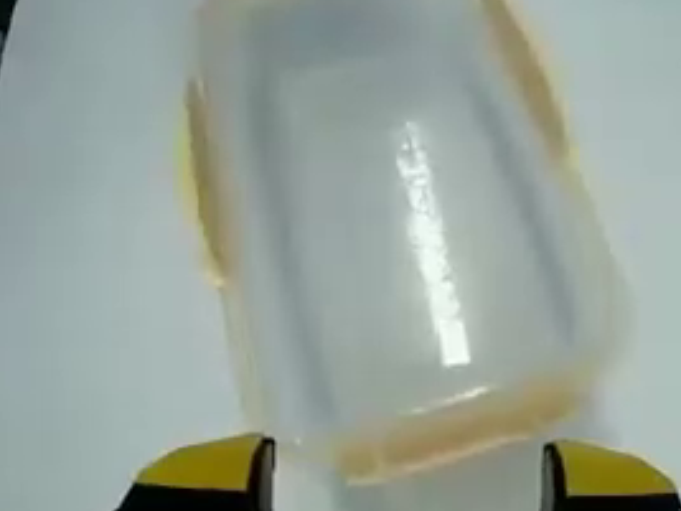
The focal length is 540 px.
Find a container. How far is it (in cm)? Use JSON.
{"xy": [410, 258], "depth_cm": 21.3}
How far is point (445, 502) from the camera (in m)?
0.175
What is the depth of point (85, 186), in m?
0.255
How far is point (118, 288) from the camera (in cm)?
22.9
